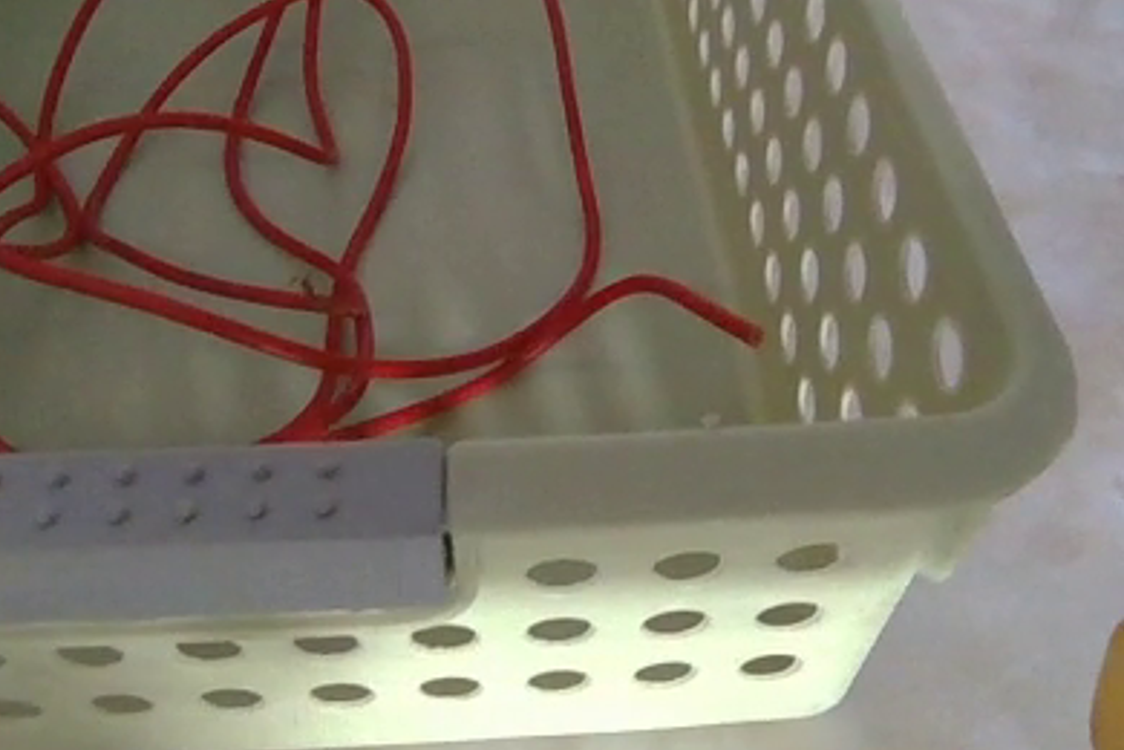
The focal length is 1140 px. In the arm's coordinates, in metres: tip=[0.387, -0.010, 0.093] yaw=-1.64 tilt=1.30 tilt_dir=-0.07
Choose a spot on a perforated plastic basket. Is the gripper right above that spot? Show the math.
Perforated plastic basket: pixel (672, 529)
Where the gripper would land: below the image
Offset right in the image ≈ 0.013 m
Offset up in the image ≈ 0.020 m
Image right, in the arm's axes = (cos(yaw), sin(yaw)) = (cos(-1.64), sin(-1.64)) = (-0.069, -0.998)
Image up, in the arm's axes = (-sin(yaw), cos(yaw)) = (0.998, -0.069)
Move = offset right × image right + offset up × image up = 0.013 × (-0.069, -0.998) + 0.020 × (0.998, -0.069) = (0.019, -0.014) m
Target = tip + move = (0.387, -0.010) + (0.019, -0.014) = (0.406, -0.024) m
Distance to move = √(0.019² + (-0.014)²) = 0.024 m
Lined up (within 0.02 m)? 0.024 ≥ 0.02, so no
